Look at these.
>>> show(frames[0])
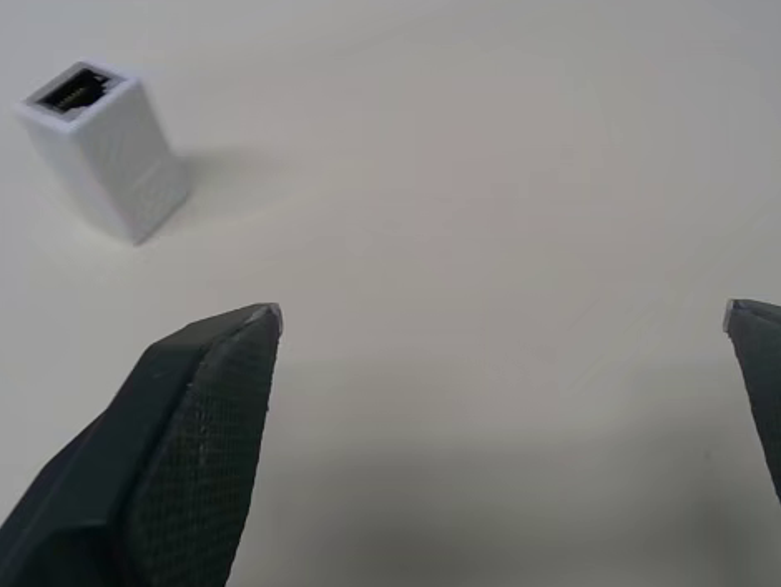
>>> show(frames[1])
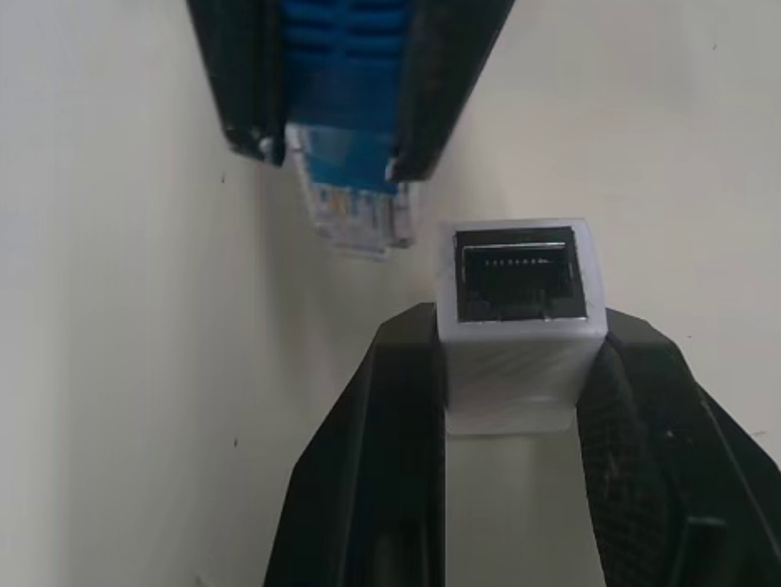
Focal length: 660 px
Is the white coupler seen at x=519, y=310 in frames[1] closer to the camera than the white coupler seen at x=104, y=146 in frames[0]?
yep
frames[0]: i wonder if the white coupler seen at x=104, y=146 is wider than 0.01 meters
yep
